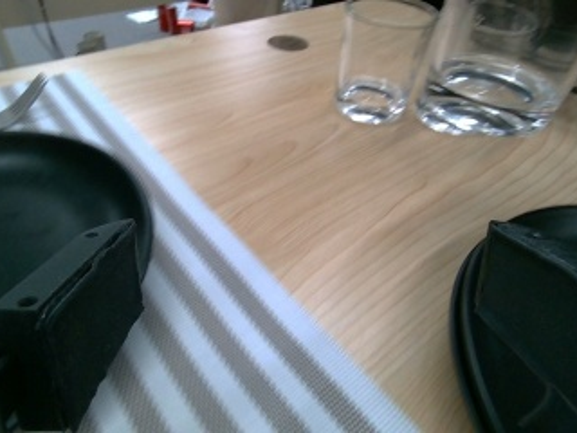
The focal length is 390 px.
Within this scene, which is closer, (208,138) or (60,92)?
(208,138)

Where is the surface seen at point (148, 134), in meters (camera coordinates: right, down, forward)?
(-0.111, -0.065, 0.306)

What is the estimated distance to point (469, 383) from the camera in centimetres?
15.1

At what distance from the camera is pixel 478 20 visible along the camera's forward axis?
11.58 inches

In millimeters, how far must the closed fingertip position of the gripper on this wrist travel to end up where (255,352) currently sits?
93

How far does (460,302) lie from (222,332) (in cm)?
11.1

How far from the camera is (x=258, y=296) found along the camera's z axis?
20.7cm

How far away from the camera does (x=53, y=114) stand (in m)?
0.315

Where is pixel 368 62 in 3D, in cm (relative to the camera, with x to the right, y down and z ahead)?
(6.3, -12.1, 30.9)

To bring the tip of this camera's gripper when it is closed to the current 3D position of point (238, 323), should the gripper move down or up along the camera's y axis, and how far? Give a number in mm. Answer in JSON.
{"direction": "down", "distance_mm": 46}

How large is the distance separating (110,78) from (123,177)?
7.54 inches

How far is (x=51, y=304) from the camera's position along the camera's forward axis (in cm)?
6.2

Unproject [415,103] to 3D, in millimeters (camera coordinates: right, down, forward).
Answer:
(116, -103, 363)

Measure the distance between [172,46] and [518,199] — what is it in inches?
14.75

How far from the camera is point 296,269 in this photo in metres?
0.223

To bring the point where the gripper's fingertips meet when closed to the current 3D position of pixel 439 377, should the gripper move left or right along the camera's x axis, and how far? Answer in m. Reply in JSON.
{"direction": "right", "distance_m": 0.065}

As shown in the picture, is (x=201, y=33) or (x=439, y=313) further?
(x=201, y=33)

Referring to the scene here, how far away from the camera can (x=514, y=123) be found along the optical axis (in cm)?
33.3

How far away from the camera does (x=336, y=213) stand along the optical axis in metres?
0.258

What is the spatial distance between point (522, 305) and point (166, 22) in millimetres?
2473

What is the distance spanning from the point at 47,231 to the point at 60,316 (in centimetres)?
18.2

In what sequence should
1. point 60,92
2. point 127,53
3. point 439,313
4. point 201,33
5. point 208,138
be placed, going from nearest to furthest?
point 439,313 → point 208,138 → point 60,92 → point 127,53 → point 201,33

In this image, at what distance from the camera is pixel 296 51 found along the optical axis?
446 mm

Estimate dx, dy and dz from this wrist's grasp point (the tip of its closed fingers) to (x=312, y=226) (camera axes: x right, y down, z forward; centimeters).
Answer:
(1.0, -0.1, 13.4)

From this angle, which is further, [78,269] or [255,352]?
[255,352]

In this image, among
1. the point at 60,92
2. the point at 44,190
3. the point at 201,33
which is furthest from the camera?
the point at 201,33

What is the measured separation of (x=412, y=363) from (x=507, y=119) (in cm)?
24.0
